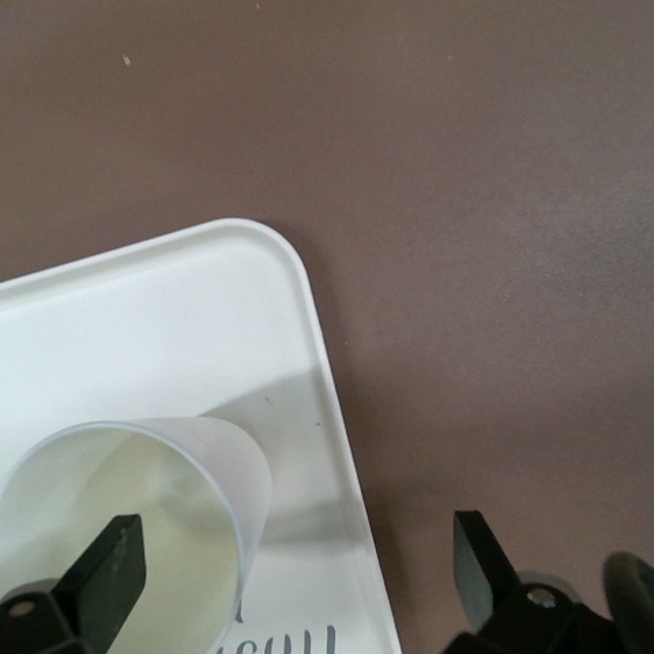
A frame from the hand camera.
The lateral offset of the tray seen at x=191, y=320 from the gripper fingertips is 51 mm to the left.
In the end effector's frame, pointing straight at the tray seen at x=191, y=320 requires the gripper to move up.
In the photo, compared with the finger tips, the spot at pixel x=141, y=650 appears lower.
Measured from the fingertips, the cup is 29 mm away.
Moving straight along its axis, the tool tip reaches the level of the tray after 76 mm.
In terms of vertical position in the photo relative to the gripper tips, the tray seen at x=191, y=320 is further up.
